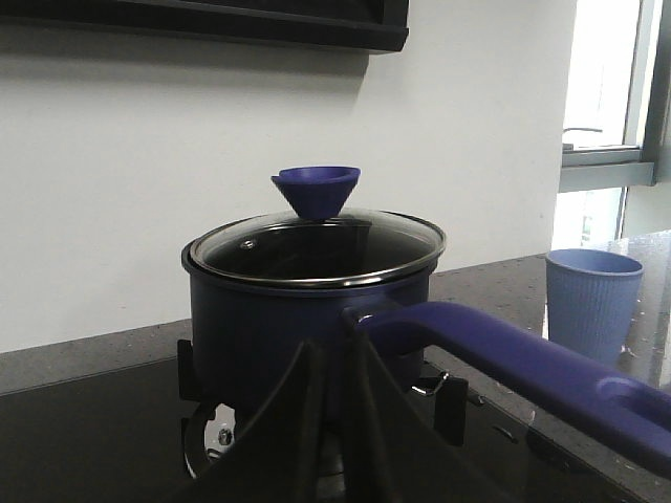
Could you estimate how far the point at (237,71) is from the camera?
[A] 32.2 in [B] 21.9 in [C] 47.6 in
B
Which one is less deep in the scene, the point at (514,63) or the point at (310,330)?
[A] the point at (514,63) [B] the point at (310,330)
B
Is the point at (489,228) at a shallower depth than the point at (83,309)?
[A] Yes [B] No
B
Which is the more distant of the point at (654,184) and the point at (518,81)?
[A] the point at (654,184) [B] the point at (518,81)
A
